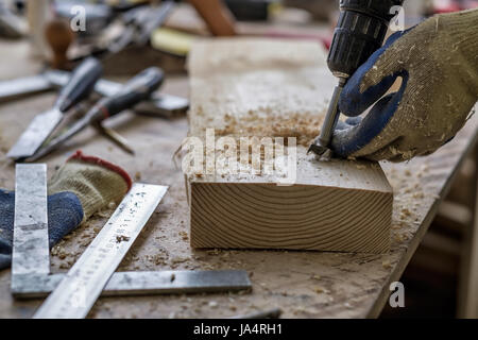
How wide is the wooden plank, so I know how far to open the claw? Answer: Measured across, the wooden plank comes to 15.8 cm.
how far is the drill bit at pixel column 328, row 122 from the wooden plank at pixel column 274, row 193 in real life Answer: The 3D distance between the wooden plank at pixel column 274, row 193 and the drill bit at pixel column 328, row 122 comes to 9.6 cm.
